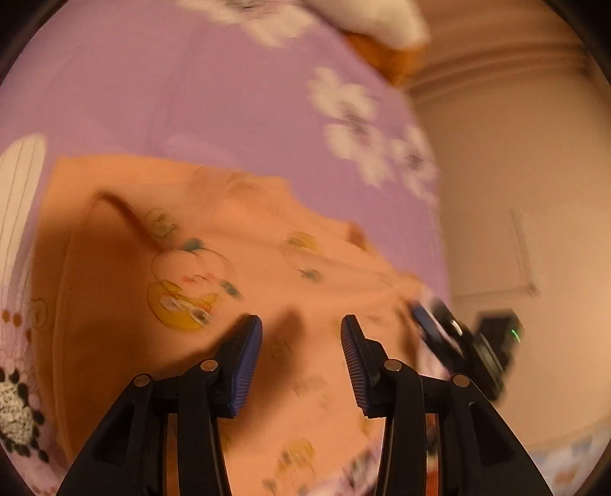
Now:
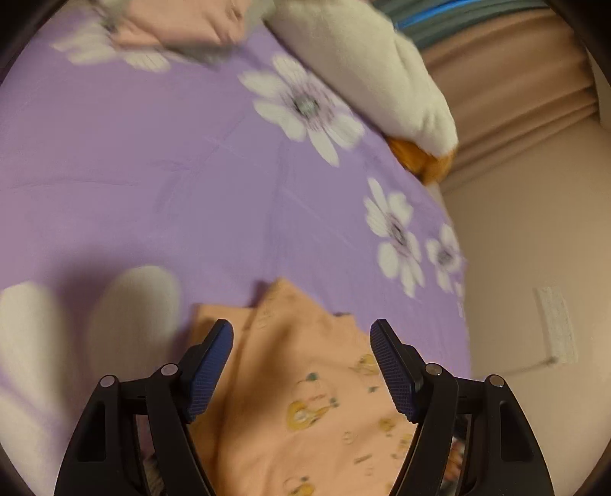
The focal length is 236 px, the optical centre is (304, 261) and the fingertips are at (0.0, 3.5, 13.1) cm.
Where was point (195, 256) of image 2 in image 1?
[67, 111]
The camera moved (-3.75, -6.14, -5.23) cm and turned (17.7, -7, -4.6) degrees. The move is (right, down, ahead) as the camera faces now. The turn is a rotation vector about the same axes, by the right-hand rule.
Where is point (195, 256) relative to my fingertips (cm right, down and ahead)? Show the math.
Match in image 1: (67, 111)
Lens distortion: too large to triangulate
Depth ≈ 14.5 cm
Right of the camera ≈ -7.2 cm
Down from the camera ≈ -0.4 cm
From the fingertips = (right, down, depth) − fingertips = (-7.2, -0.4, 14.5) − (0.0, 3.5, 13.1) = (-7.2, -3.9, 1.4) cm
Is that point where the fingertips would close? no
